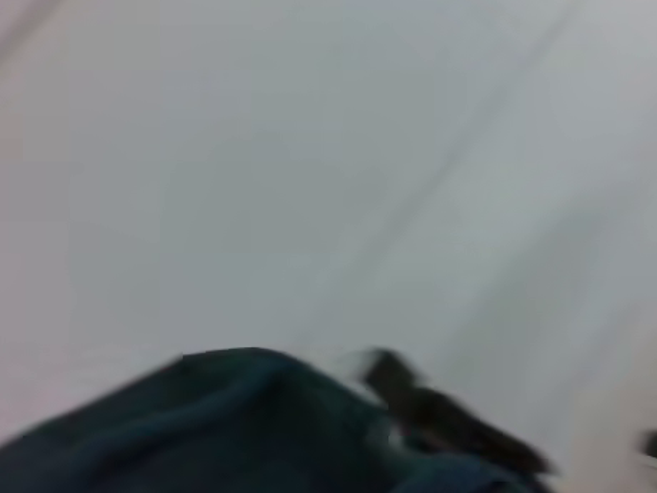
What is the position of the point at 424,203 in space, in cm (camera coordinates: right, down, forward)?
(8.5, -3.8, 76.6)

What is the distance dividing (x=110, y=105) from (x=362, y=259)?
29.3 cm

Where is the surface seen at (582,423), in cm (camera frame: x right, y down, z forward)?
(37.4, 26.2, 129.4)

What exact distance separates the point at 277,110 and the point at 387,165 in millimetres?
138

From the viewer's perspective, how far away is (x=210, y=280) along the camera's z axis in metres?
0.627

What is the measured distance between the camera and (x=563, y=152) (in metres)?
0.884

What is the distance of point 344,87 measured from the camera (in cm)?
63.2

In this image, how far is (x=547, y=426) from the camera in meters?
1.203

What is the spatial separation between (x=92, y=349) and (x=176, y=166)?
0.446 feet

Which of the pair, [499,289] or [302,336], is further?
[499,289]

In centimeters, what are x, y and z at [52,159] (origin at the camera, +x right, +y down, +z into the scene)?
(-15.7, -5.0, 49.8)

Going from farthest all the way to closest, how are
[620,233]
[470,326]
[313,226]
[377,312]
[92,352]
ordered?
[620,233], [470,326], [377,312], [313,226], [92,352]

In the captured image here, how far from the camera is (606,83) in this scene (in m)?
0.875

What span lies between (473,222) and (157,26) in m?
0.417

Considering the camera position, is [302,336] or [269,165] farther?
[302,336]

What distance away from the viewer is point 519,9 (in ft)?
2.386

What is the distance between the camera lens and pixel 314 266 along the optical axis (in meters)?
0.700

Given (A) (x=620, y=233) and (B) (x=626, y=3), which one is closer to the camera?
(B) (x=626, y=3)

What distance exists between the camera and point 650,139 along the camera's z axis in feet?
3.273

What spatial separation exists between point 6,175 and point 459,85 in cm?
38.3

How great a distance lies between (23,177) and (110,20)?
0.330 feet

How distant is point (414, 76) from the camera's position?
67.9cm

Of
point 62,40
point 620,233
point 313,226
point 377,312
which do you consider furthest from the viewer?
point 620,233
